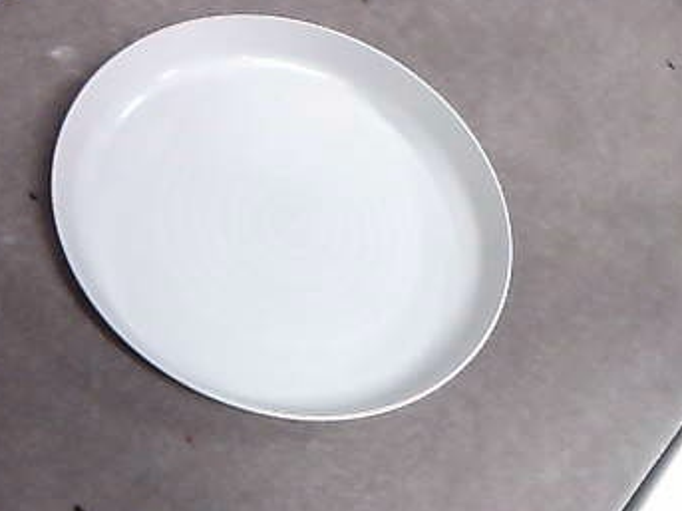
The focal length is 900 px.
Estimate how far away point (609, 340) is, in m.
0.428
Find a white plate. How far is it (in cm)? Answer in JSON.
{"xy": [281, 213], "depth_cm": 38.2}
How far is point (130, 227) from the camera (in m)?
0.353
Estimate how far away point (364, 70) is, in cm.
41.9
